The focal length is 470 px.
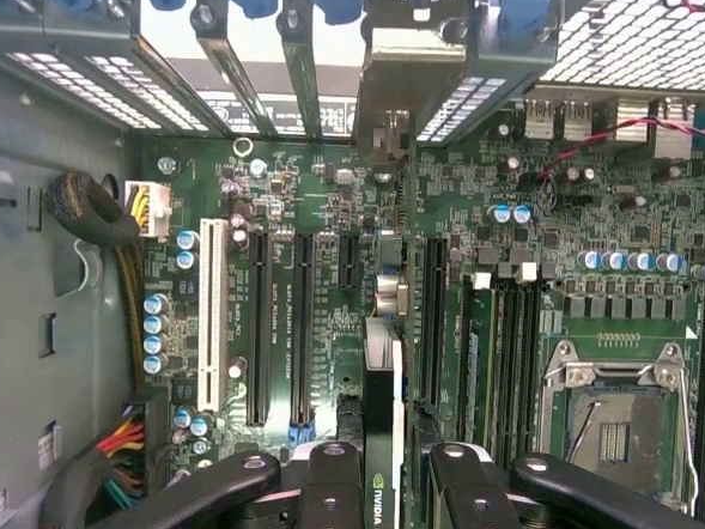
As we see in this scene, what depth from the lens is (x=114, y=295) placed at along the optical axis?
206 mm

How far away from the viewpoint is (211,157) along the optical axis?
0.22 meters

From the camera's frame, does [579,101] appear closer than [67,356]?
No

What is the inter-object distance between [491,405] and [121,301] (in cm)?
17.9

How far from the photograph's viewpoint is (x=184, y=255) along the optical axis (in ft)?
0.70

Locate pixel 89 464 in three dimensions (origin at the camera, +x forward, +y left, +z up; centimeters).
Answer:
(17.0, 9.5, -7.2)

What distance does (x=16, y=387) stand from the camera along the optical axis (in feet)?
0.48

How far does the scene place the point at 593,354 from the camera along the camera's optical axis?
229 millimetres

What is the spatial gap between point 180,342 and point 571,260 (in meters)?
0.19

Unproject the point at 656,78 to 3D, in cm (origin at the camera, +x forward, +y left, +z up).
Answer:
(17.5, -11.6, 7.1)

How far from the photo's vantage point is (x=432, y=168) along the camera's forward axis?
0.733 ft

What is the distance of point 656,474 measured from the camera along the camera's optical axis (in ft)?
0.76

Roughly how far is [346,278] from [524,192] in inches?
3.75

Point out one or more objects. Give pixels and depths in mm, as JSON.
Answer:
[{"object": "gpu", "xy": [381, 417], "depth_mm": 132}, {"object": "silver CPU socket", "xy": [614, 417], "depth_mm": 230}, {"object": "green motherboard", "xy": [460, 192], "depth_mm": 224}]

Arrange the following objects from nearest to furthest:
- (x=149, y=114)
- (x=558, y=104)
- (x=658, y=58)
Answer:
(x=658, y=58)
(x=149, y=114)
(x=558, y=104)

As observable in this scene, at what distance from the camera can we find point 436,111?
16.3 centimetres

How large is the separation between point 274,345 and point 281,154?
0.293 ft

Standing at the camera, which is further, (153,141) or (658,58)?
(153,141)
